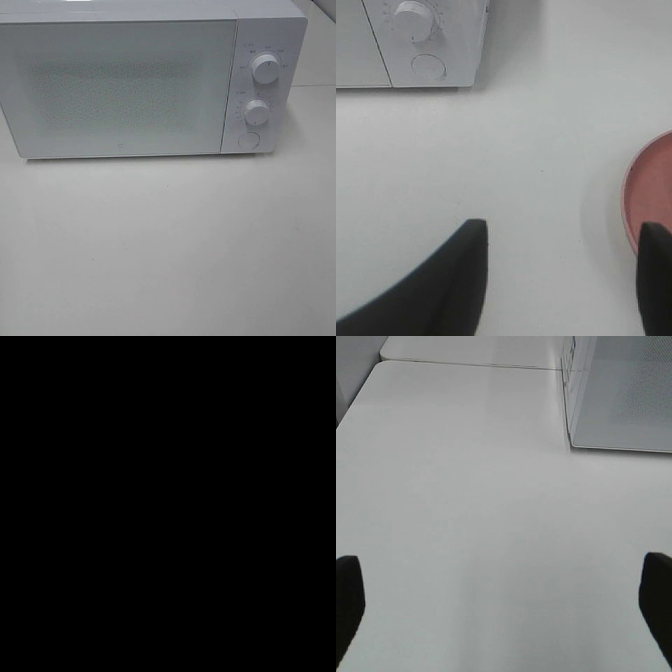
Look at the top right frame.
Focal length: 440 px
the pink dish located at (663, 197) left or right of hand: right
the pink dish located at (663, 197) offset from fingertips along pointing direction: 26.3 centimetres
